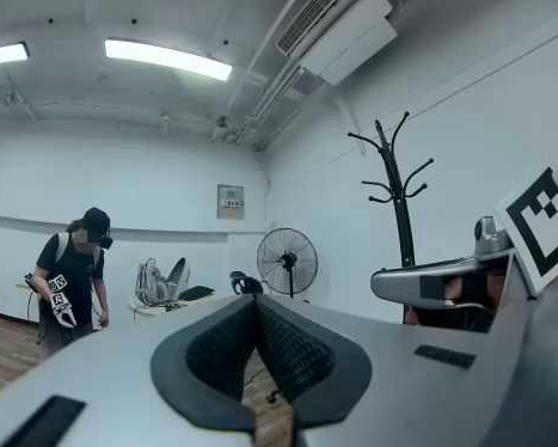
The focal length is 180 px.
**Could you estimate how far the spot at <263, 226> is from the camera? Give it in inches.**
130.0

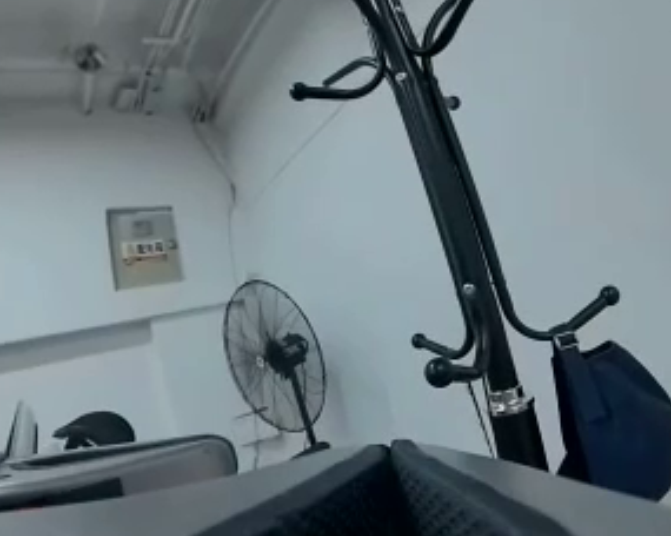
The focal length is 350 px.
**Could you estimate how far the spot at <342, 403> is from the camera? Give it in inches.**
83.3

